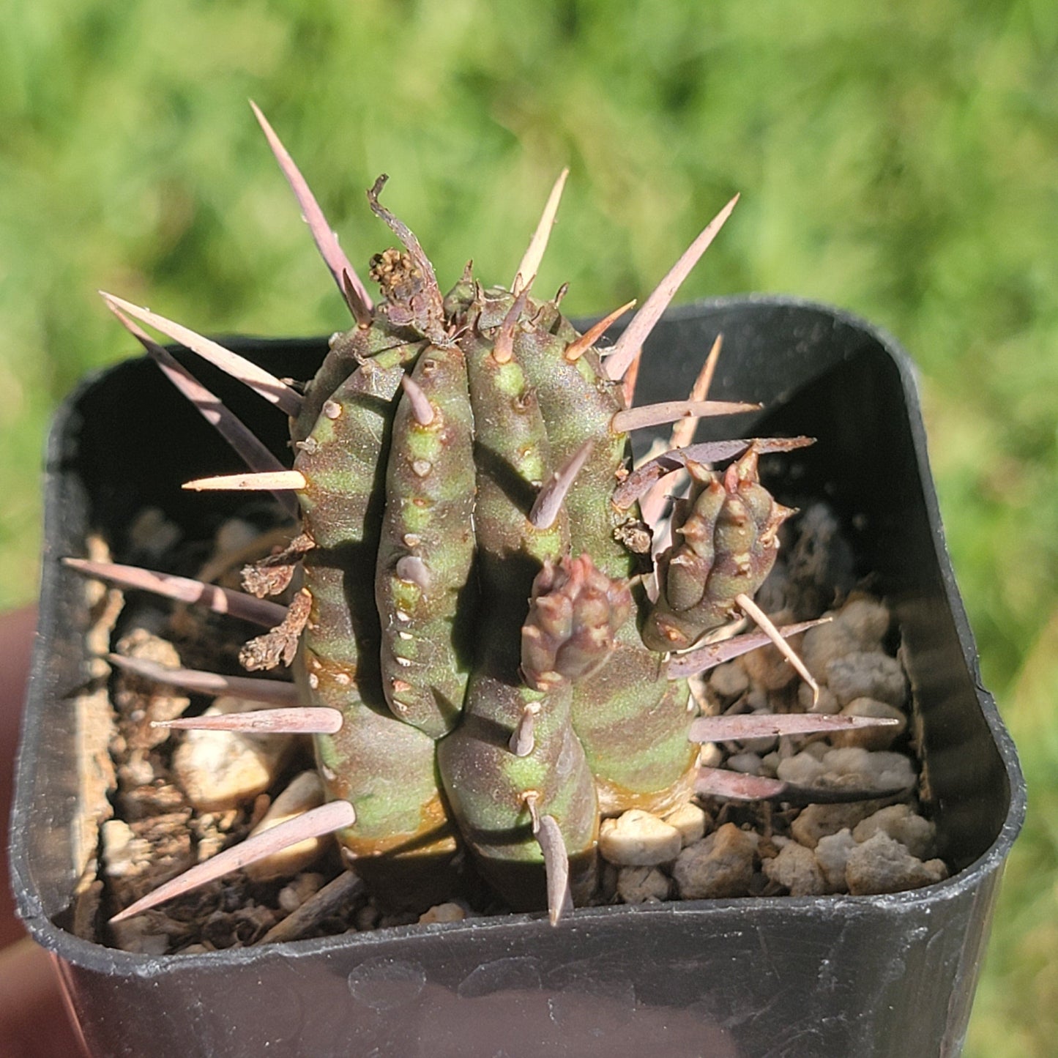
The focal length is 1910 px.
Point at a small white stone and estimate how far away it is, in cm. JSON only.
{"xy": [228, 761], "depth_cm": 13.1}
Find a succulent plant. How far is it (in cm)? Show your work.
Position in the image: (485, 578)
Endpoints: (383, 178), (554, 914)
Size in the image = sqrt((554 - 383)^2 + (914 - 178)^2) = 756 px
True size ≈ 4.2 cm
Depth = focal length * true size / size in the image = 1910 * 4.2 / 756 = 10.6 cm
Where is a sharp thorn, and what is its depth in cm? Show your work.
Position in the image: (250, 854)
Endpoints: (110, 919), (351, 805)
Size in the image = sqrt((351 - 110)^2 + (919 - 805)^2) = 267 px
True size ≈ 1.5 cm
Depth = focal length * true size / size in the image = 1910 * 1.5 / 267 = 10.7 cm
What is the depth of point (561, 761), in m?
0.111
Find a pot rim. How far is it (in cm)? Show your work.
Position in the image: (507, 922)
Endpoints: (18, 804), (974, 663)
Size in the image = sqrt((974 - 18)^2 + (804 - 663)^2) = 966 px
True size ≈ 5.3 cm
Depth = focal length * true size / size in the image = 1910 * 5.3 / 966 = 10.5 cm
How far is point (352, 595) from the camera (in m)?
0.110
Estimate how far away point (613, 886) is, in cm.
12.0
